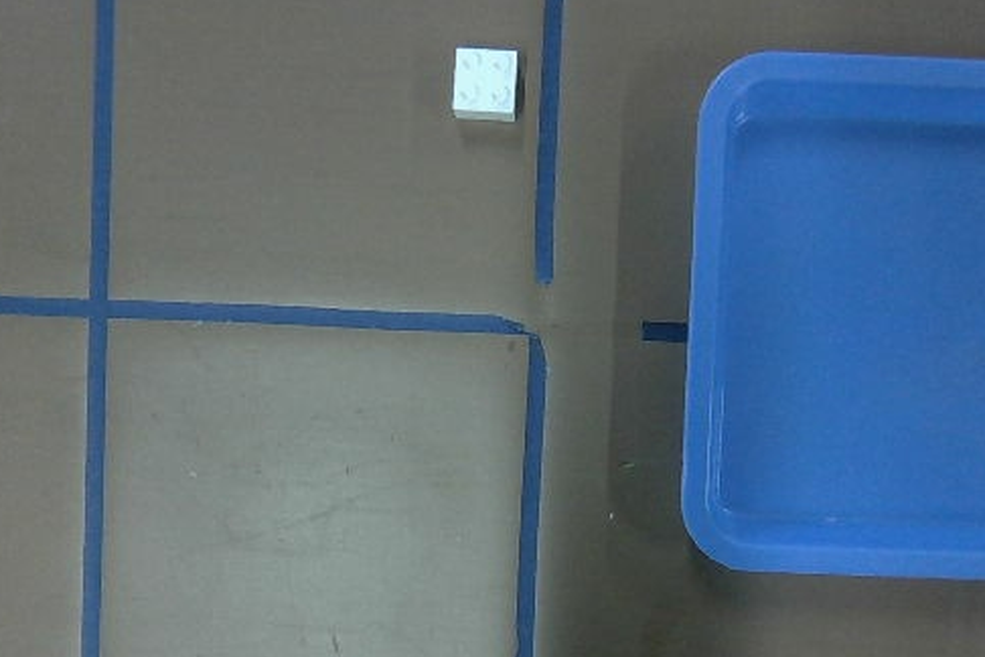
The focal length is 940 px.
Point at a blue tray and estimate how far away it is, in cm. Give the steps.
Location: (929, 335)
Endpoints: (924, 577), (939, 62)
Size in pixels = √((939 - 924)² + (577 - 62)²) = 515 px
Actual size ≈ 26.4 cm
Depth = focal length · actual size / size in pixels = 940 · 26.4 / 515 = 48.2 cm
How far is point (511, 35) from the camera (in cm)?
50.8
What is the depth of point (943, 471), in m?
0.516
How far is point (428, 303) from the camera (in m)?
0.516
